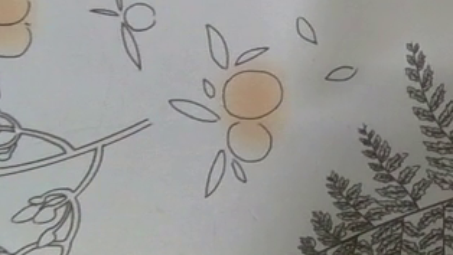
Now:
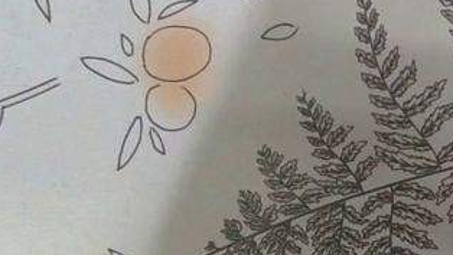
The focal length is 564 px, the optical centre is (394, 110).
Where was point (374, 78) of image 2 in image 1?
[424, 111]
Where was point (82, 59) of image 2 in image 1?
[170, 102]
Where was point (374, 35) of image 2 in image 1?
[422, 74]
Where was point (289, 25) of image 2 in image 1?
[349, 67]
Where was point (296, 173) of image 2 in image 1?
[360, 195]
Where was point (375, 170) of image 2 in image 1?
[428, 190]
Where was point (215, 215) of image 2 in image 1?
[292, 233]
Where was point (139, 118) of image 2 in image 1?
[222, 152]
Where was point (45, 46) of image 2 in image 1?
[137, 91]
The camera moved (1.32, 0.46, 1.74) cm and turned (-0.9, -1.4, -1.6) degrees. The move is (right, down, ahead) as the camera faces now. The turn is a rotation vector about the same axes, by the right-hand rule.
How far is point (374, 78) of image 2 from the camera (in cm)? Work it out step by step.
In image 1: (424, 111)
Lens distortion: small
Corrected for the turn = (424, 111) rotated by (0.9, 1.4, 1.6) degrees = (438, 103)
Shift in x = 438 − 374 = 64 px
Pixels from centre = 438 − 394 = 44 px
Depth = (focal length × move right − pixels from centre × move ahead) ÷ shift = (564 × 1.32 − 44 × 1.74) ÷ 64 = (744.48 − 76.56) ÷ 64 = 667.92 ÷ 64 = 10.4 cm
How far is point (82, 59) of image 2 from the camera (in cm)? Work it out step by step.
In image 1: (170, 102)
Lens distortion: small
Corrected for the turn = (170, 102) rotated by (0.9, 1.4, 1.6) degrees = (186, 87)
Shift in x = 186 − 82 = 104 px
Pixels from centre = 186 − 394 = -208 px
Depth = (focal length × move right − pixels from centre × move ahead) ÷ shift = (564 × 1.32 − (-208) × 1.74) ÷ 104 = (744.48 − (-361.92)) ÷ 104 = 1106.4 ÷ 104 = 10.6 cm
